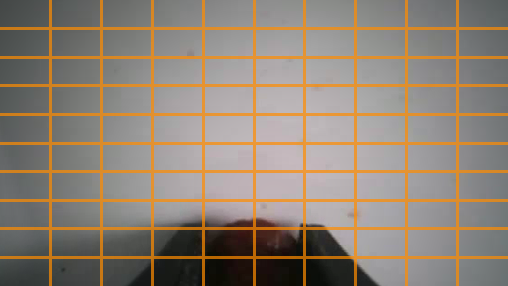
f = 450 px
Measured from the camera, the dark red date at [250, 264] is 0.10 m away.
